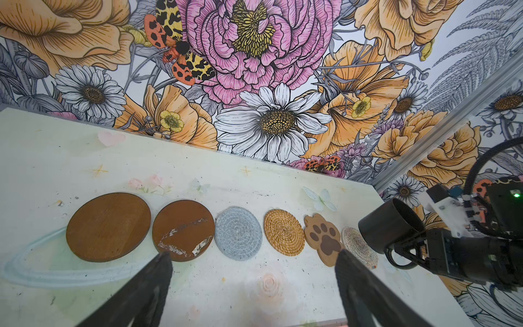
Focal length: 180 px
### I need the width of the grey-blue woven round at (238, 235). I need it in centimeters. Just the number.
10.1

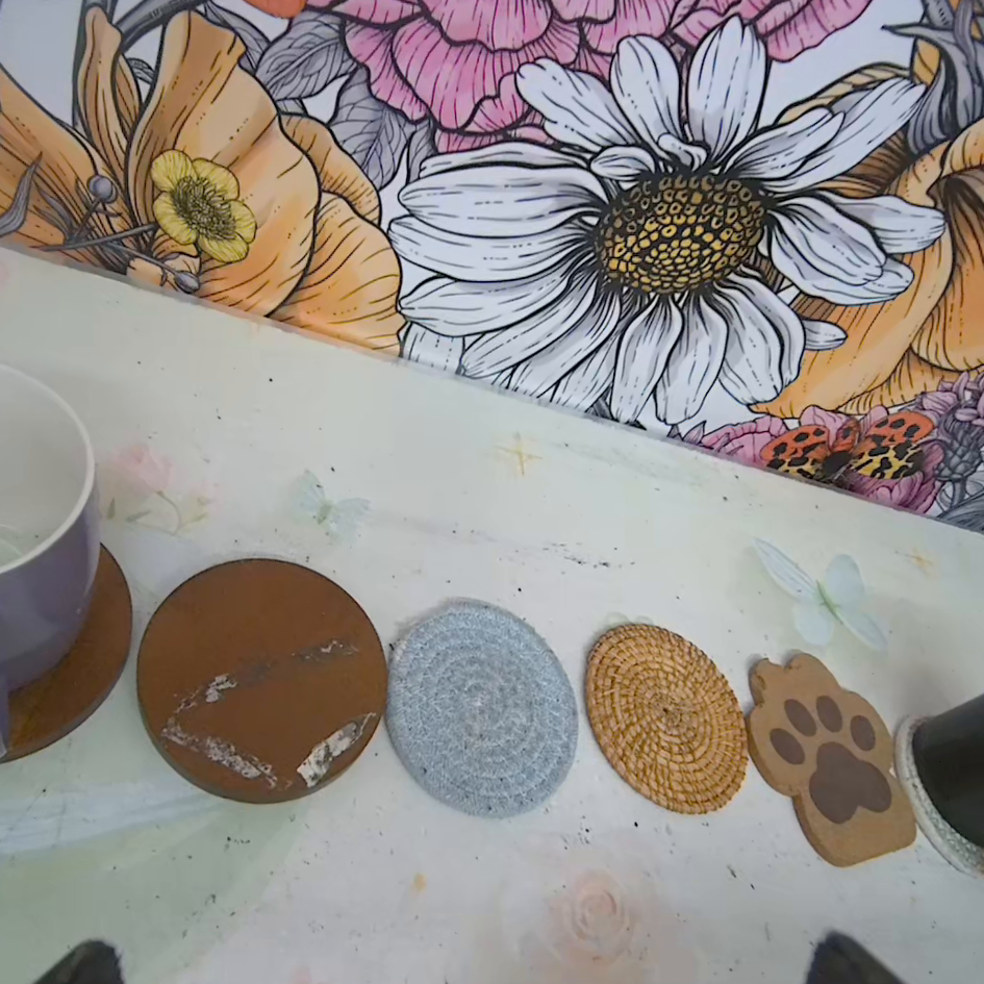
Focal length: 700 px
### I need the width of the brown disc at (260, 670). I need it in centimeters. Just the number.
10.9

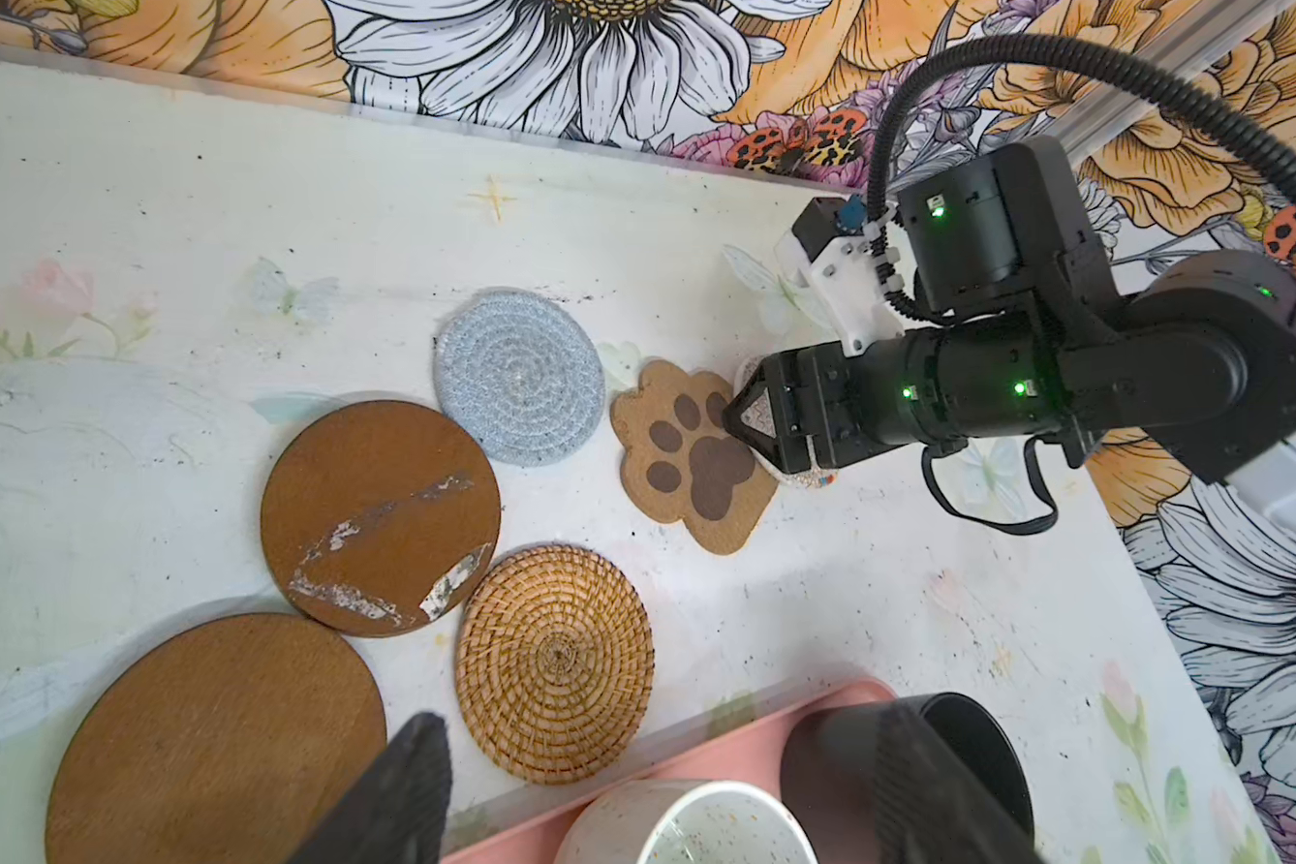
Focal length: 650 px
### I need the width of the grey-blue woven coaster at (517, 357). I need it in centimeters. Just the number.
10.4

